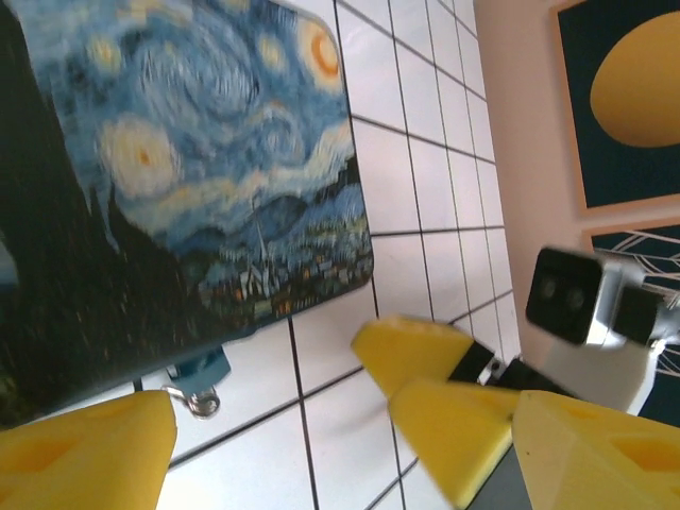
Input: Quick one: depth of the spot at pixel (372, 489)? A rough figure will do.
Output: 31 centimeters.
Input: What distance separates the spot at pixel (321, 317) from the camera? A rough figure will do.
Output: 29 centimeters.
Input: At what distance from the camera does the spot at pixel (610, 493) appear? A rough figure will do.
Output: 6 centimeters.
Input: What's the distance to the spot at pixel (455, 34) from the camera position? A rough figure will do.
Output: 57 centimeters.
